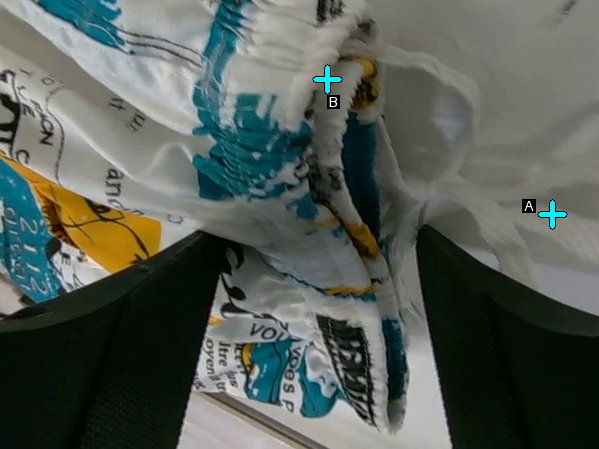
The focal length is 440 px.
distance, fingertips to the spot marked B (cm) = 7.3
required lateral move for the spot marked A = right
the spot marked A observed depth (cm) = 11.9
